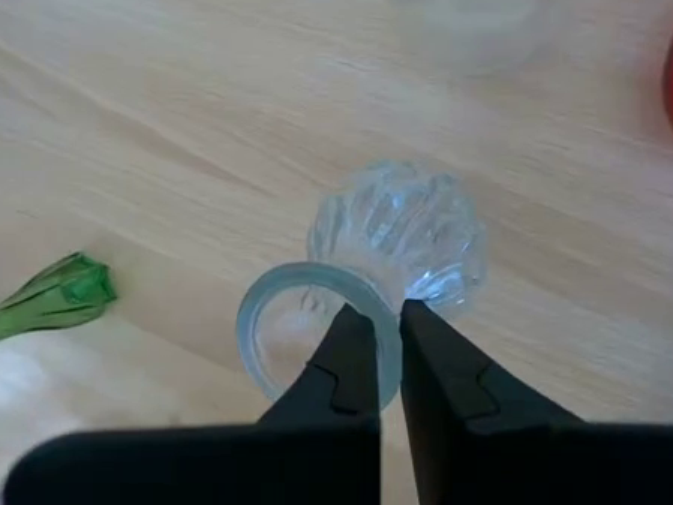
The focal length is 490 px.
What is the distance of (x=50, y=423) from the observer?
0.535 metres

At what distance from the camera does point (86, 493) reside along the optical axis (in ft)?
0.122

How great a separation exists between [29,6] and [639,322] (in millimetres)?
306

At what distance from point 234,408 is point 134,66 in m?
0.322

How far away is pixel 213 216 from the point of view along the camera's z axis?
9.06 inches

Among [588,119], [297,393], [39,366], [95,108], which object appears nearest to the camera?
[297,393]

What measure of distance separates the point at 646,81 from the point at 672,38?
0.015m

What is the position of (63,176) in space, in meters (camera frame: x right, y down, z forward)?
(-0.143, -0.040, 0.251)

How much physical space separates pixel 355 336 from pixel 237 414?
39.9cm

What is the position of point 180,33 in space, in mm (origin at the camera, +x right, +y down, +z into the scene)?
(-69, -97, 212)

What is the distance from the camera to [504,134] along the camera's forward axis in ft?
0.602

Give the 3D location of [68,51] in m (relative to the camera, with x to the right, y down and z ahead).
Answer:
(-0.130, -0.097, 0.231)

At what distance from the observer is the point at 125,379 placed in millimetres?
482

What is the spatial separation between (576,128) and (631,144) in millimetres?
19

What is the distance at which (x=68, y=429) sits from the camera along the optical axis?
0.528 metres

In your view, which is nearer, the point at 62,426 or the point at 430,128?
the point at 430,128

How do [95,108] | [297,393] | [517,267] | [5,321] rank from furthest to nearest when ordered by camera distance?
1. [5,321]
2. [95,108]
3. [517,267]
4. [297,393]

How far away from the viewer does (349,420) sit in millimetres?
60

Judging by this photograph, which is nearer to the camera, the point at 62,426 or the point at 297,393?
the point at 297,393

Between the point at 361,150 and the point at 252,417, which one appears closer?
the point at 361,150

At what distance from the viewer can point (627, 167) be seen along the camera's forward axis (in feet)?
0.572

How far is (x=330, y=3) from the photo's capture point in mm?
190

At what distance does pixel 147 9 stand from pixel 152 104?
0.041m
